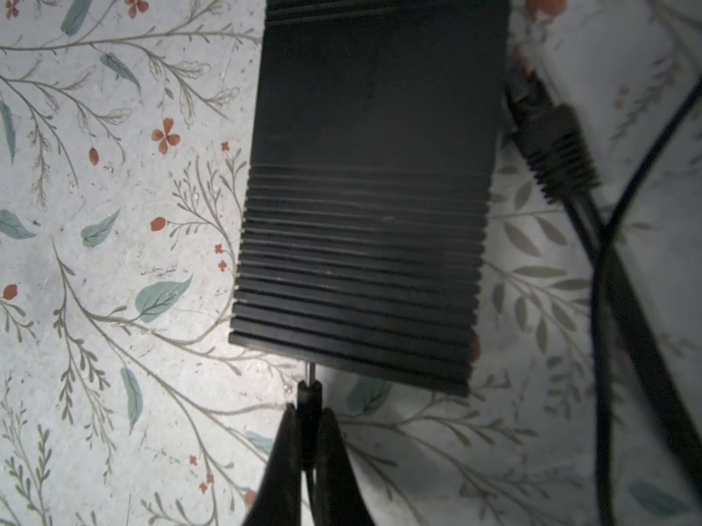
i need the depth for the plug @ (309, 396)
The plug @ (309, 396) sits about 0.091 metres away.
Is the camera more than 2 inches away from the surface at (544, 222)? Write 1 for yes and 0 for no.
1
